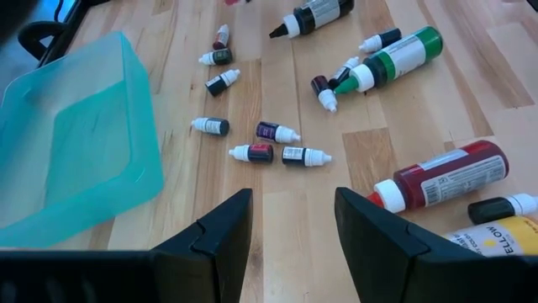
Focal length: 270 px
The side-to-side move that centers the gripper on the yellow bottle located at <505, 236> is 148 mm to the right.
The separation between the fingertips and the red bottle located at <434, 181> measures 155 mm.
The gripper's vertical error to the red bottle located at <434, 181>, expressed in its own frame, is 37 mm down.
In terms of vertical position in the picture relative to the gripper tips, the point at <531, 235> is further down.
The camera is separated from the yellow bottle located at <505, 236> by 181 mm.
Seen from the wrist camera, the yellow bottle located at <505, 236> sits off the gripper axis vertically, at 59 mm down.
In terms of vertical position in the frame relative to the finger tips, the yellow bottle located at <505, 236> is further down.
